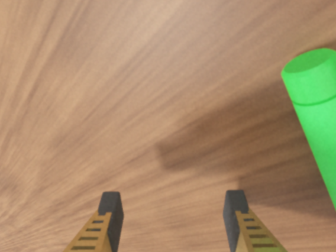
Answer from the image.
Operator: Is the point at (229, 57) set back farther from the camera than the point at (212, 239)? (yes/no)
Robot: no
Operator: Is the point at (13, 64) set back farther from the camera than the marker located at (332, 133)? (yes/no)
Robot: yes
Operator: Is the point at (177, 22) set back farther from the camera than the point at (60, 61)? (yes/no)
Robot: no
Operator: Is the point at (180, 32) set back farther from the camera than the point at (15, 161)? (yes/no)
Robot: no
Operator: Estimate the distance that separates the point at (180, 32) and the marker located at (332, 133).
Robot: around 5.5 cm
